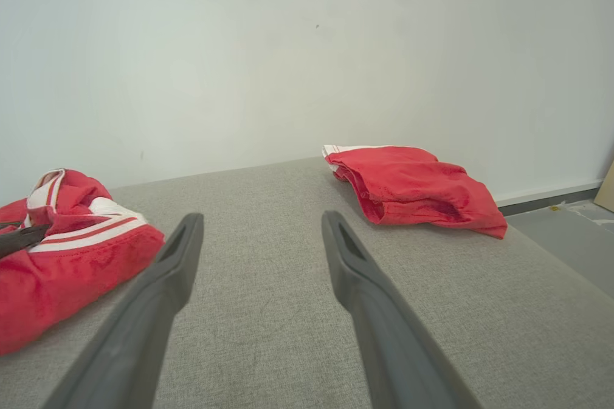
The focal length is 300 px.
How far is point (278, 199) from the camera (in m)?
0.380
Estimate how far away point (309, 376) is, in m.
0.196
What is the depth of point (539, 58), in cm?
64.8
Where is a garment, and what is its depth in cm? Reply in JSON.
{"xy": [414, 189], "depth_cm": 30.6}
